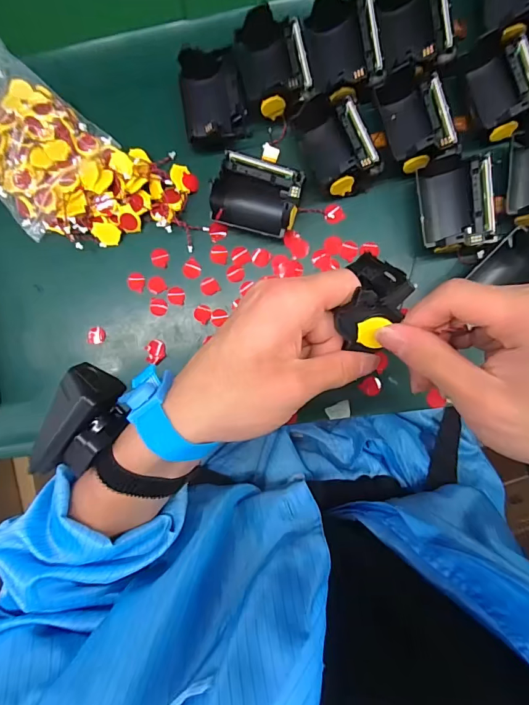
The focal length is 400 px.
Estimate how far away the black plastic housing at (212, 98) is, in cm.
33.6
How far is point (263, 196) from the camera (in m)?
0.316
